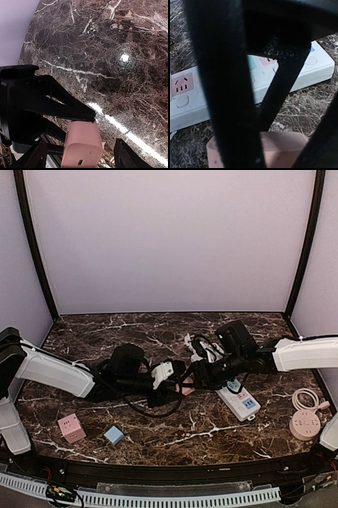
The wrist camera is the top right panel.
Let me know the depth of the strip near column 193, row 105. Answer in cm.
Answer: about 22.0 cm
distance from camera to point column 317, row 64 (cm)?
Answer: about 23.9 cm
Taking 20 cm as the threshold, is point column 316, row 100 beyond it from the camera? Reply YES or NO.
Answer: YES
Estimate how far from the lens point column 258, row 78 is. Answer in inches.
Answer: about 9.2 in
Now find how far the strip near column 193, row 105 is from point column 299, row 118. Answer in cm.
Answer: about 12.5 cm
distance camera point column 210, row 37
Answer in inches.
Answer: about 1.3 in
